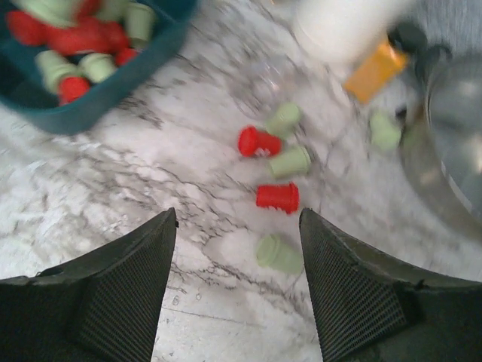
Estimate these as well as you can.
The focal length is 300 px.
How wide does the hand have to open to take the red pod seen at (254, 142)?
around 28 mm
I need the length of the red pod seen at (254, 142).
around 50 mm
